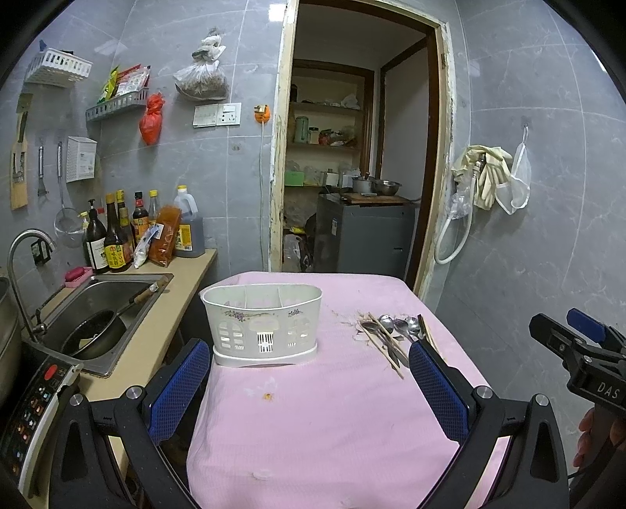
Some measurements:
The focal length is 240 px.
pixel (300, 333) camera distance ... 38.4 cm
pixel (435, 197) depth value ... 96.5 cm
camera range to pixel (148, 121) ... 56.7 cm
